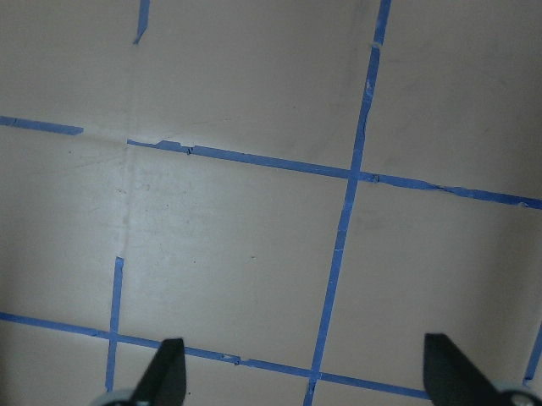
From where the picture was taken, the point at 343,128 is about 0.414m away.
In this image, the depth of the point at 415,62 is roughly 0.397m.
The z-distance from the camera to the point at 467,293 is 0.434m.
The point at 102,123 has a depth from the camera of 0.433m.
